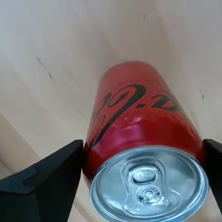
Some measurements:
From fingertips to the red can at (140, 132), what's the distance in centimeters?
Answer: roughly 2.7 cm
